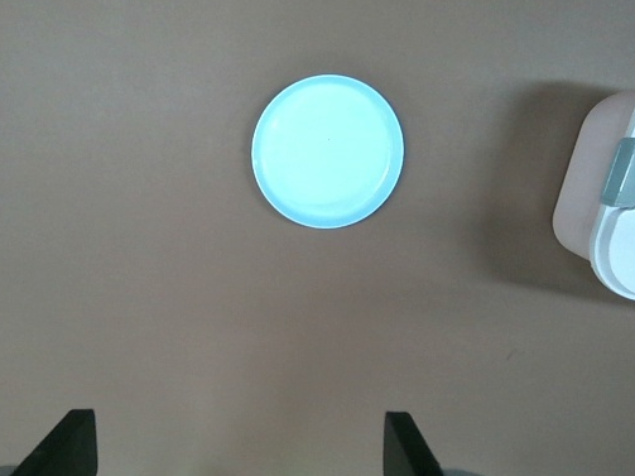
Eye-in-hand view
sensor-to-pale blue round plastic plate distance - 23.8 inches.
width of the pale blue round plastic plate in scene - 7.2 inches.
